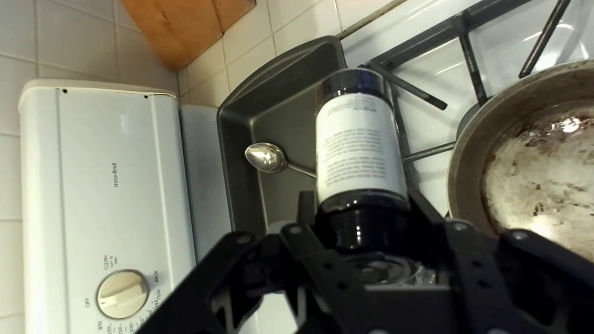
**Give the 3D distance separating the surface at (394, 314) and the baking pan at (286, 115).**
0.400 metres

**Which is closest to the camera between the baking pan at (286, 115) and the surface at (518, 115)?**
the surface at (518, 115)

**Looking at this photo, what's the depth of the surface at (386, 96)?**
0.181 metres

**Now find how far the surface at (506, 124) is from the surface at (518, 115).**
0.011 metres

